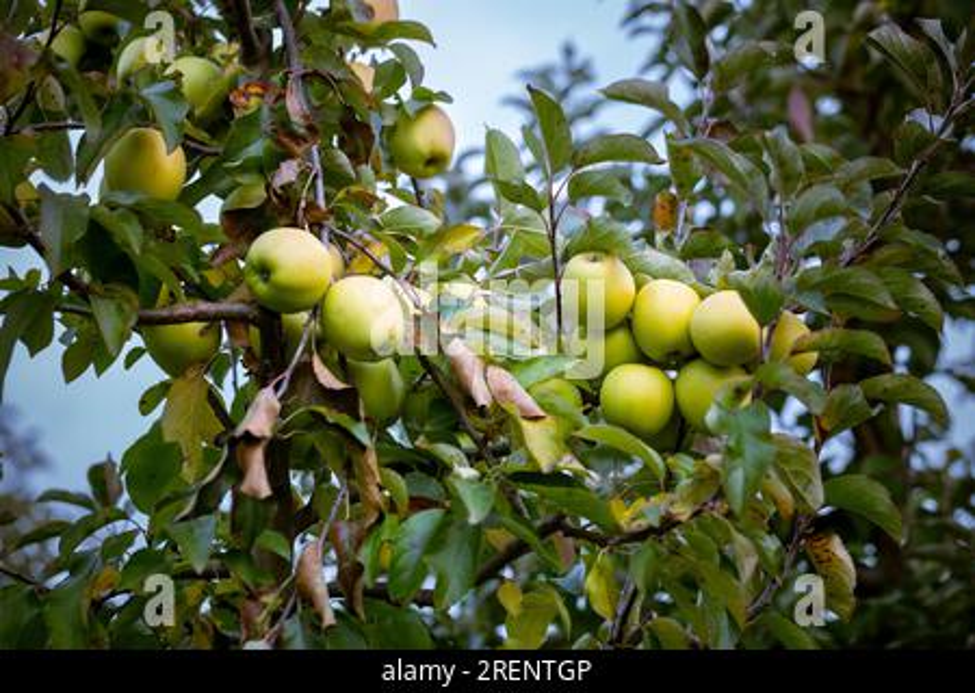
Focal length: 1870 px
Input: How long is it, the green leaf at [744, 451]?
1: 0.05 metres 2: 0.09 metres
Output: 2
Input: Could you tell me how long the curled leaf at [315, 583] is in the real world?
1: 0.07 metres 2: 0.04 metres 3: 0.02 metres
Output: 1
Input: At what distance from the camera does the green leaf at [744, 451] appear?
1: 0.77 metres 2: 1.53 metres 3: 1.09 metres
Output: 2
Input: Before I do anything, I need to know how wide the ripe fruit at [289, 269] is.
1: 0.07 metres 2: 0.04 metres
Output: 1
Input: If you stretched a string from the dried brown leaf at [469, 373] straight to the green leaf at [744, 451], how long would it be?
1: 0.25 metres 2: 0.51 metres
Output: 1
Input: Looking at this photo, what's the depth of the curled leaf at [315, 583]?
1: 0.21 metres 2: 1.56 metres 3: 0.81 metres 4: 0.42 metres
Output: 2
